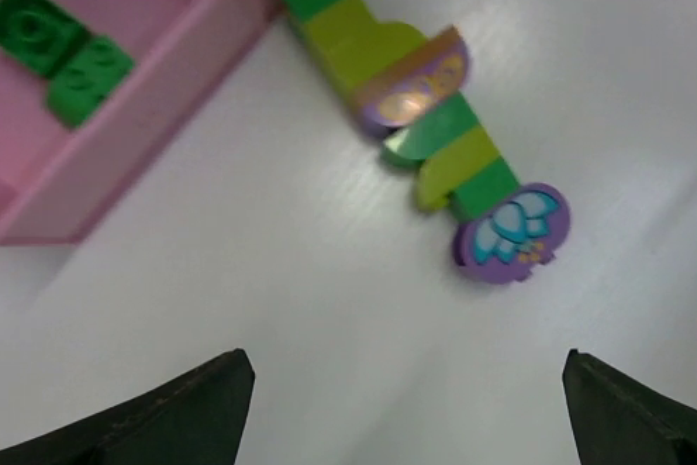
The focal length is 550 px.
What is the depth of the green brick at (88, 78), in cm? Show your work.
Physical size ≈ 4.5 cm
Edge pixels: (54, 113), (120, 48)
Size in the image = √((120 − 54)² + (113 − 48)²) = 93 px
Distance = focal length × physical size / size in the image = 550 × 4.5 / 93 = 26.6 cm
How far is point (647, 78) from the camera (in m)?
0.32
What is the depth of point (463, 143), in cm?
27.9
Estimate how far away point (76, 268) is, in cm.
28.1
